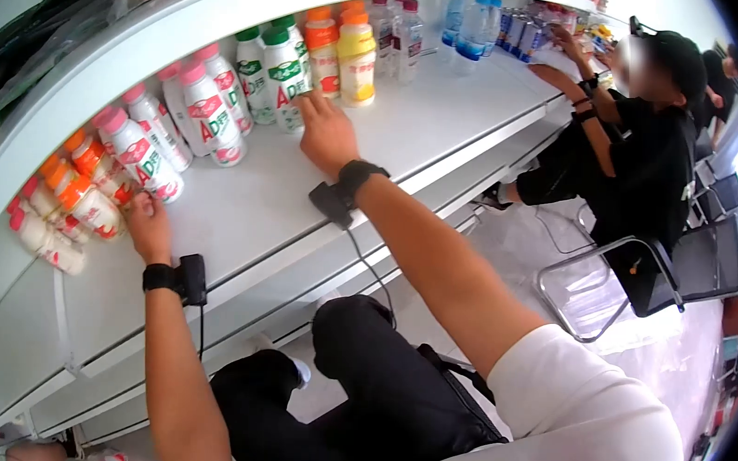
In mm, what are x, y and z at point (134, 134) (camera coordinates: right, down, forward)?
(-329, -139, 287)

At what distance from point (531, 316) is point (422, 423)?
0.302 metres

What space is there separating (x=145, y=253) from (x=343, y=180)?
0.308 metres

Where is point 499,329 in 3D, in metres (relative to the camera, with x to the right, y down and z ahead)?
(0.115, 0.085, 0.221)

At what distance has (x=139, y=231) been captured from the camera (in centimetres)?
32.6

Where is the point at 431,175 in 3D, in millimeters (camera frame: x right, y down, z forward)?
(116, -100, 509)

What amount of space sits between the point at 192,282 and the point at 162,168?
0.198m

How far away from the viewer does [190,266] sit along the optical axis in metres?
0.322

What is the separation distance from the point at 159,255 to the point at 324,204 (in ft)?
0.821

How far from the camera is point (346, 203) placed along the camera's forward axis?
1.250 feet

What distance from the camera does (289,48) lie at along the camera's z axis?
0.354m

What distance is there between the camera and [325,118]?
38.7cm

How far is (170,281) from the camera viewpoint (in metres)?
0.306

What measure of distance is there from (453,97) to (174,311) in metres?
0.720

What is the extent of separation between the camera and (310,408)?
38.90 inches

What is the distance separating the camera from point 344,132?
1.317 ft

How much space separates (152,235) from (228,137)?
19.2 centimetres

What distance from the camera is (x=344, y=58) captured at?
433 millimetres
